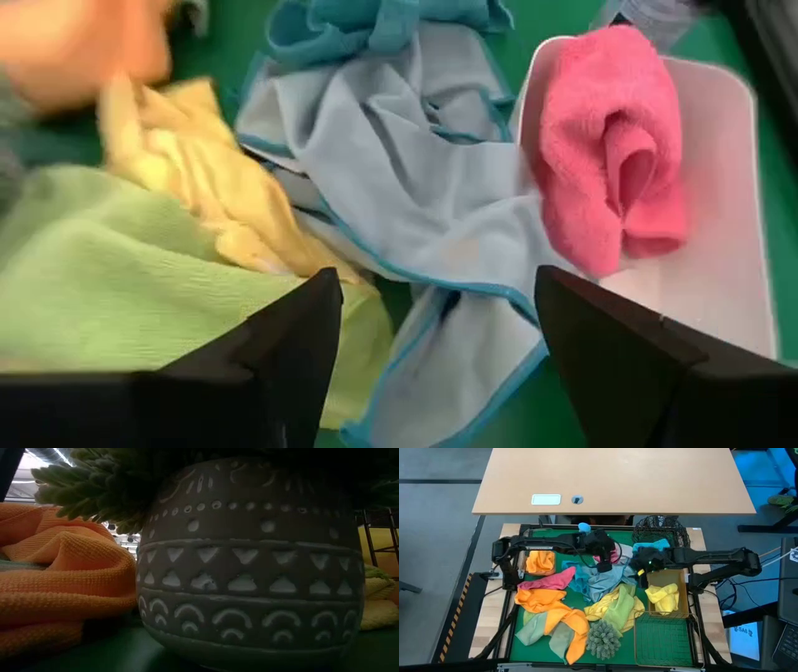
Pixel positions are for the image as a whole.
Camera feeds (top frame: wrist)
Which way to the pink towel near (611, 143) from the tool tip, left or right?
right
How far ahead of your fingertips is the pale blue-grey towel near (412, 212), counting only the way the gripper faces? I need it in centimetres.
16.3 centimetres
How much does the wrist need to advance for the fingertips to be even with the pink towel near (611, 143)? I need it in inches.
5.1 inches
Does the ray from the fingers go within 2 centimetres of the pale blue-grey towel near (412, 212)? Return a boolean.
false
